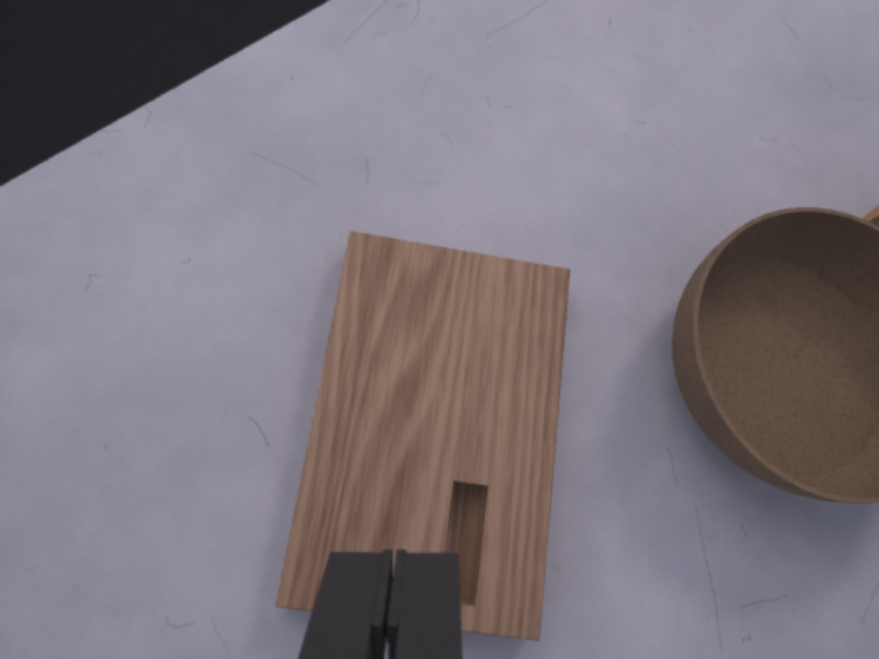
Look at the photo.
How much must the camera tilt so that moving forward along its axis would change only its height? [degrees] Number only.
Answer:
17
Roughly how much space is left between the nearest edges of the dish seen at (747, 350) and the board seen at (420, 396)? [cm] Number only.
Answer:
4
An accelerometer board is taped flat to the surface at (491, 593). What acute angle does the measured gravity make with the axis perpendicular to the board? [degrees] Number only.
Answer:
0
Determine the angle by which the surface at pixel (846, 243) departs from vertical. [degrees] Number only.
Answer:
10
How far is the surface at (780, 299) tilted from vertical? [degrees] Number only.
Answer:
90
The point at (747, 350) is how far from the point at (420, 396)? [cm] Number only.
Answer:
13
